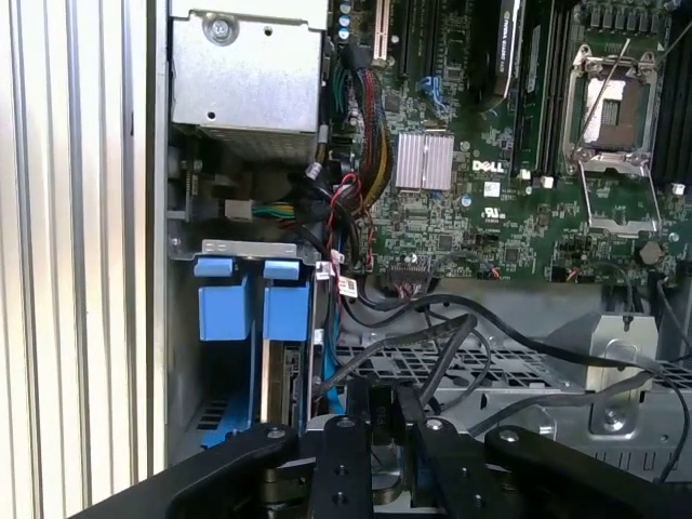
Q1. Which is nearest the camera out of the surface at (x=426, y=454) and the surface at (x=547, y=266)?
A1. The surface at (x=426, y=454).

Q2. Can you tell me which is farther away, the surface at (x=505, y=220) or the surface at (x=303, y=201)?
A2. The surface at (x=505, y=220).

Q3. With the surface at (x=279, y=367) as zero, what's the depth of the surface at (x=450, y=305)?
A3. Roughly 0.157 m.

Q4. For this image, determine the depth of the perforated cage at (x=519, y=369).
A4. Roughly 0.321 m.

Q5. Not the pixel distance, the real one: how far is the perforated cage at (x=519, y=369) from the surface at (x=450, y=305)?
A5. Roughly 0.078 m.

